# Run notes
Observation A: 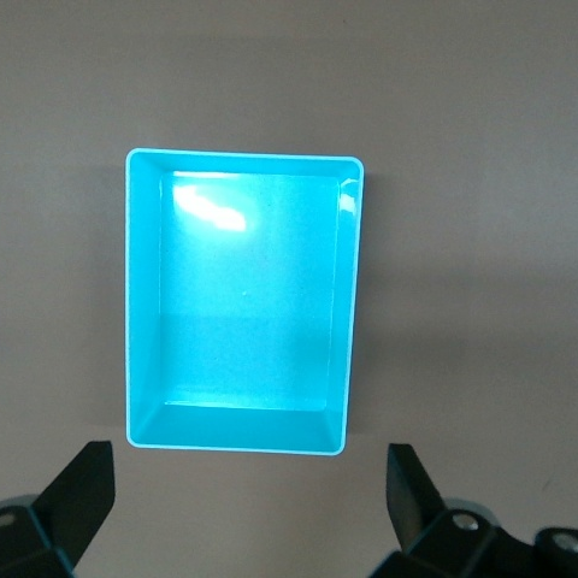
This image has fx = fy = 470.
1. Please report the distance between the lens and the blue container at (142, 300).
0.531 m.
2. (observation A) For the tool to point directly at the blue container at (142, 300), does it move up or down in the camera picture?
Up.
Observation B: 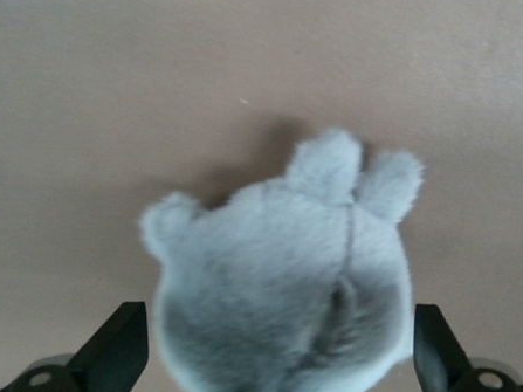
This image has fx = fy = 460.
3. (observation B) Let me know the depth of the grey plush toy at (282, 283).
0.141 m.
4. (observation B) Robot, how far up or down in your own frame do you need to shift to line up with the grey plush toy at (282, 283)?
0.025 m up.
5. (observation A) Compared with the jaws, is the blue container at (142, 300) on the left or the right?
Left.
